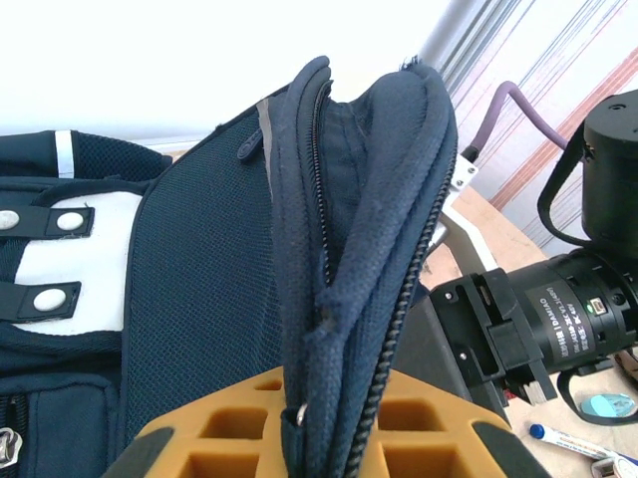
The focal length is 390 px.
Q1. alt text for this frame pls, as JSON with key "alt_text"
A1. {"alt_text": "Wrist camera view of a yellow-orange gripper at a navy zippered bag, with a black robot arm at right"}

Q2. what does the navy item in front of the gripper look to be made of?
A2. woven fabric and mesh

Q3. Depth reading at the surface at <371, 300>?
A3. About 6.3cm from the camera.

Q4. From the camera's point of view, is the backpack at pixel <199, 289> or the surface at <473, 36> farther away?
A4. The surface at <473, 36> sits farther back.

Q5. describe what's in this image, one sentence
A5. A navy fabric bag with zippers and snap tabs is held up by a yellow-orange gripper, with a black robot arm and a few small items on a surface to the right.

